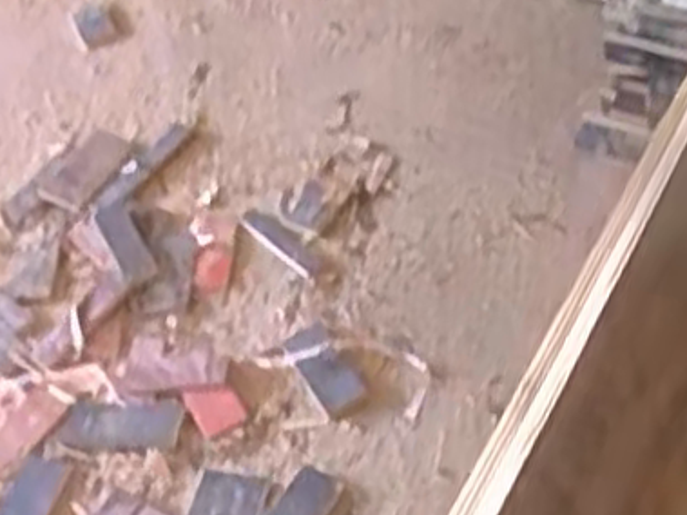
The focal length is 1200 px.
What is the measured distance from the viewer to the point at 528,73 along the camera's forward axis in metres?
1.96

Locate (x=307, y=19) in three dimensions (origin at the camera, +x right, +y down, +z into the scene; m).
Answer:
(-0.060, -0.405, 2.079)

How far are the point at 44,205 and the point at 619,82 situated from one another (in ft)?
2.94

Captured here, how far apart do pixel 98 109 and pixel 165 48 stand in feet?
0.54

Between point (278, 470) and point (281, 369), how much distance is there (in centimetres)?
15.9

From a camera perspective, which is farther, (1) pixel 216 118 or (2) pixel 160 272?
(1) pixel 216 118

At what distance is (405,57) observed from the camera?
6.626 feet

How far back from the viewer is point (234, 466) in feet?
5.12

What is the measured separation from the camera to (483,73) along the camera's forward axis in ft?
6.57

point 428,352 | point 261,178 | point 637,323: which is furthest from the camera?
point 261,178

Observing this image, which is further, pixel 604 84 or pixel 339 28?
pixel 339 28

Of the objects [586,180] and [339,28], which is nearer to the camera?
[586,180]

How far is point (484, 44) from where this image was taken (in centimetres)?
201.5

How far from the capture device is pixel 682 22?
1.78 metres

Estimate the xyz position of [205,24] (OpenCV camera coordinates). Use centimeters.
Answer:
(-23.8, -40.7, 215.6)

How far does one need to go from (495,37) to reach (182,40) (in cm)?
53.8

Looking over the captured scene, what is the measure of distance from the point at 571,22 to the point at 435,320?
0.58m

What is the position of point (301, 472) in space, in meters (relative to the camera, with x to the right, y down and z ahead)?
(-0.053, 0.273, 1.532)

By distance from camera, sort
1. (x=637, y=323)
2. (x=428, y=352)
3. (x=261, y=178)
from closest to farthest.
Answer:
(x=637, y=323) → (x=428, y=352) → (x=261, y=178)

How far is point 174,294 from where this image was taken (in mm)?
1761

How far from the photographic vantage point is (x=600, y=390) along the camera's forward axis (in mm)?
577

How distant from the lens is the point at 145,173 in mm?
1939

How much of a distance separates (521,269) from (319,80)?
53.9cm
